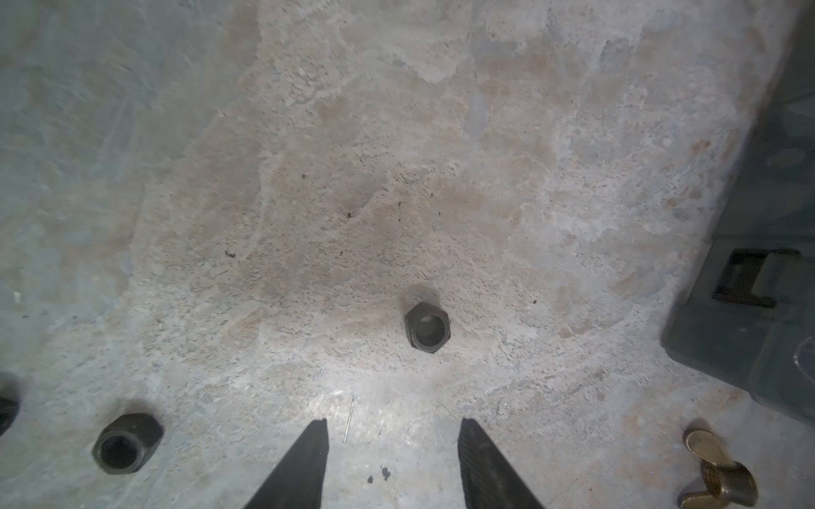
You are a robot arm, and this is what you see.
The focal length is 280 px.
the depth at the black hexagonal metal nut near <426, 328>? The black hexagonal metal nut near <426, 328> sits about 14.2 cm away.
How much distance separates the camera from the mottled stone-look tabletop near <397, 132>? It's about 13.7 cm away.
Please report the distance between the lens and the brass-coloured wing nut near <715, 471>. Maybe 17.9 cm.
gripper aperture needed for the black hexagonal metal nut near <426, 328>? Something like 2.3 cm.
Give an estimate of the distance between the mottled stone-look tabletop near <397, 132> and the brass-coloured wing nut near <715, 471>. Approximately 27.3 cm.
